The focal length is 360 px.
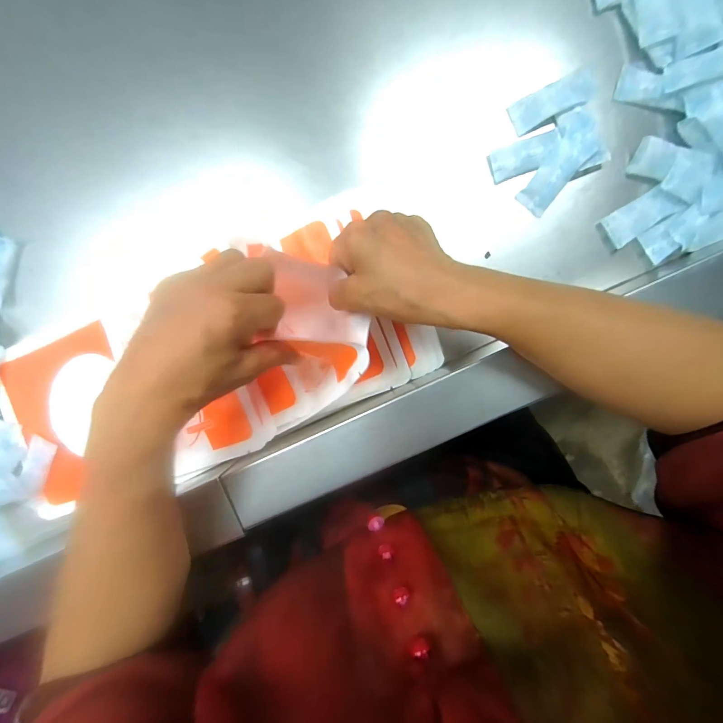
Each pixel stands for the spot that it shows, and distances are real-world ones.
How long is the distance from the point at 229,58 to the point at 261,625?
860 mm

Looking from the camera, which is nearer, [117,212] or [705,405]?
[705,405]

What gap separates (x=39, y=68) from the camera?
1.600 ft

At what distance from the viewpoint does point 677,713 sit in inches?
5.22

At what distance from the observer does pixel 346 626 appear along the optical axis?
194 mm

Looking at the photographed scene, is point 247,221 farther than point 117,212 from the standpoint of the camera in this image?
Yes

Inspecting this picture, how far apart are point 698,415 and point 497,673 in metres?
0.179

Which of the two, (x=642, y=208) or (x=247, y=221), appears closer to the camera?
(x=642, y=208)

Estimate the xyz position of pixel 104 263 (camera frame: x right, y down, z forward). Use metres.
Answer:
(-0.454, -0.172, 0.641)

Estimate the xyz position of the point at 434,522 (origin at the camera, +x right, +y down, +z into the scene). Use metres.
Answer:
(0.048, 0.107, 0.240)

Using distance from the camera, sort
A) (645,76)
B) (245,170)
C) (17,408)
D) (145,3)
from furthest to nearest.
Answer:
(245,170) > (145,3) > (17,408) > (645,76)

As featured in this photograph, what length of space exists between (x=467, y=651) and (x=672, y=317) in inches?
8.54

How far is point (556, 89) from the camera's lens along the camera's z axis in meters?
0.305

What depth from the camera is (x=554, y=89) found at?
0.306 meters

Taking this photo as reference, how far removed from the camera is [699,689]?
137mm

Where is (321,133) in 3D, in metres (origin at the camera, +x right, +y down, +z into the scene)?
(-0.089, -0.508, 0.807)

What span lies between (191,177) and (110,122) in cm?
14.5

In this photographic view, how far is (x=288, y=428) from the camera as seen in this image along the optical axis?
1.041ft

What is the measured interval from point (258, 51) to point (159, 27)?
0.175m

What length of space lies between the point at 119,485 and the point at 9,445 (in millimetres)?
251

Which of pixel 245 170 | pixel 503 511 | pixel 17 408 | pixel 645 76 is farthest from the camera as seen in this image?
pixel 245 170

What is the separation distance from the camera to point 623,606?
172mm

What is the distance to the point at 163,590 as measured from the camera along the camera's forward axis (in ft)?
0.766
